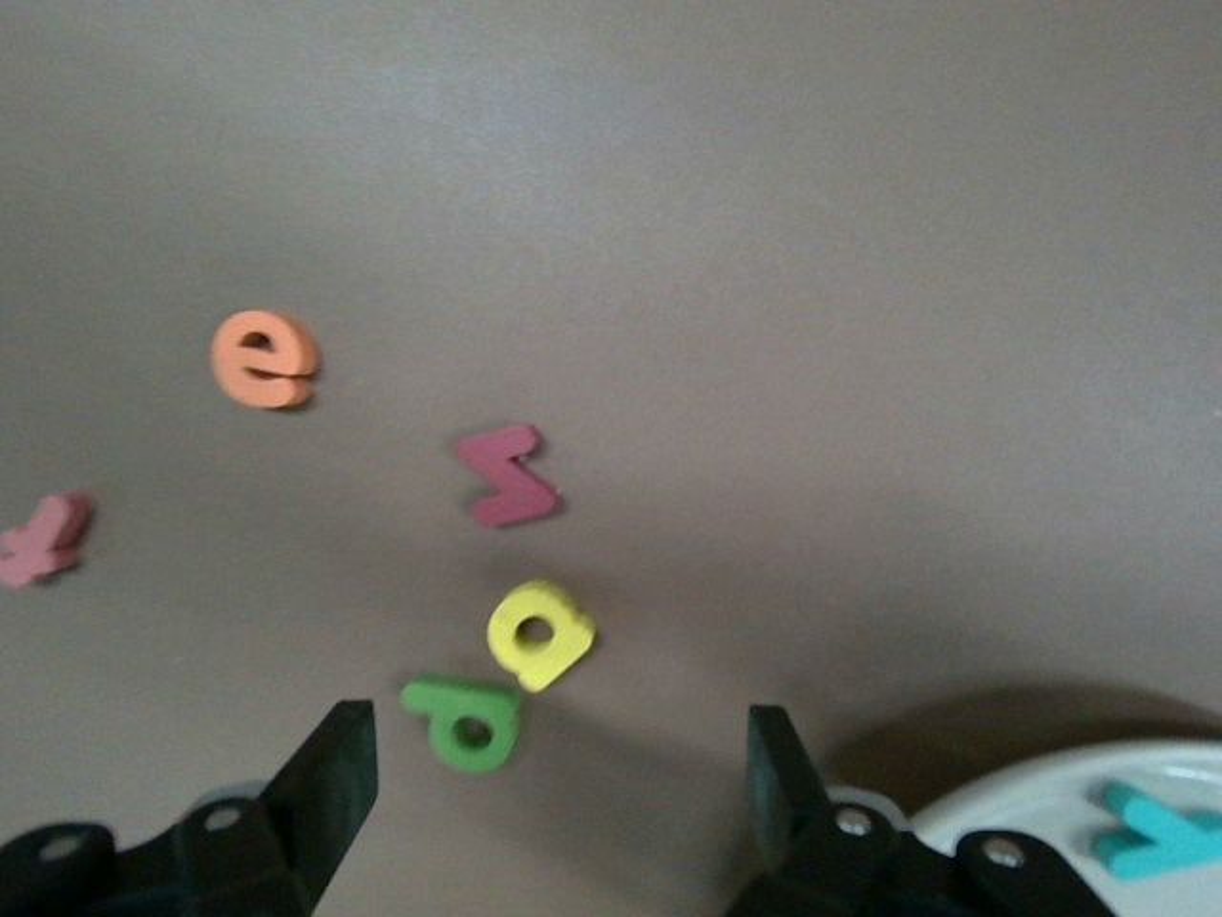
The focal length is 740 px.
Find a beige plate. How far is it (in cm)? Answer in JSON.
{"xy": [1032, 805], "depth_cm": 19.4}
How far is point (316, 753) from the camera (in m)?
0.129
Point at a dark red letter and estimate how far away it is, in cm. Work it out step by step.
Location: (506, 476)
Edges: (497, 430), (521, 525)
Apparent size = sqrt((521 - 497)^2 + (525 - 430)^2) = 98 px
Actual size ≈ 2.6 cm
Depth = focal length * actual size / apparent size = 740 * 2.6 / 98 = 19.6 cm
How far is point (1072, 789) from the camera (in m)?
0.193
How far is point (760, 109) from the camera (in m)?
0.184
